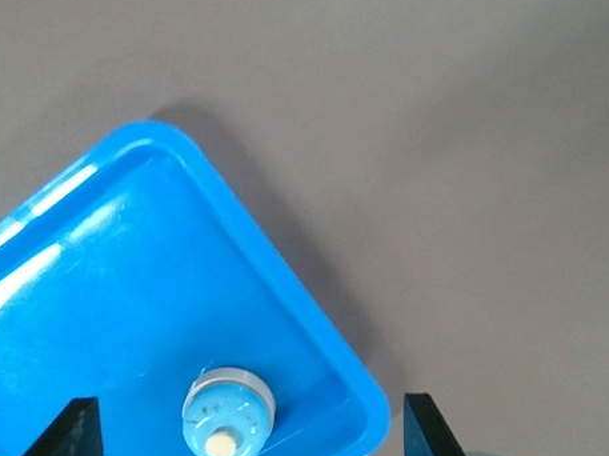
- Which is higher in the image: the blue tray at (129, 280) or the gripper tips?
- In the image, the blue tray at (129, 280) appears higher than the gripper tips.
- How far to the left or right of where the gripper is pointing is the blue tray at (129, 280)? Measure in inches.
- It's 3.6 inches left.
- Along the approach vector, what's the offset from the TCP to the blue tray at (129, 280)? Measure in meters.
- Approx. 0.184 meters.
